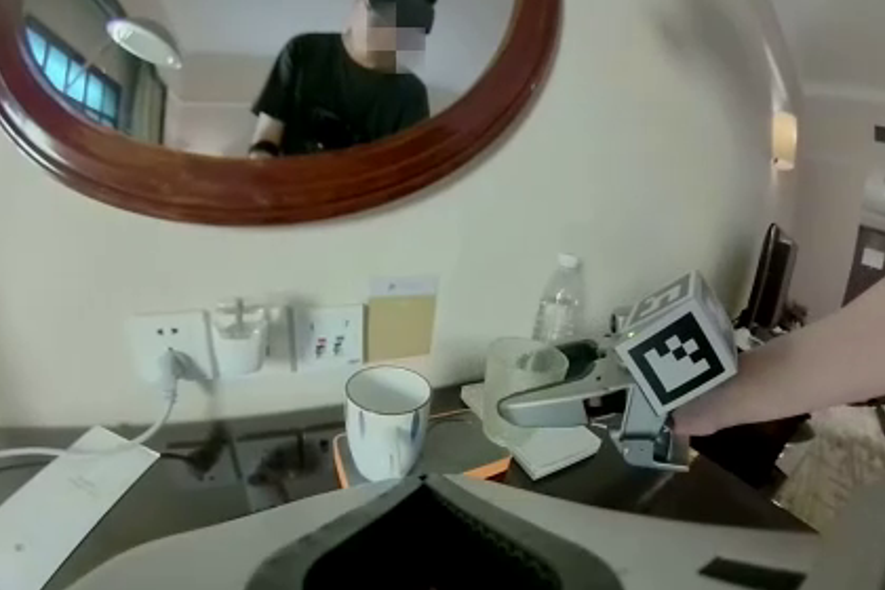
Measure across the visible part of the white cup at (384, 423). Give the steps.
Actual span ~ 6.8 cm
Endpoints: (346, 423), (426, 423)
Apparent span = 426 - 346 = 80 px
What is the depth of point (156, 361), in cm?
31.1
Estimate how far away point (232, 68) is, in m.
0.254
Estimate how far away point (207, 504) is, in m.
0.243
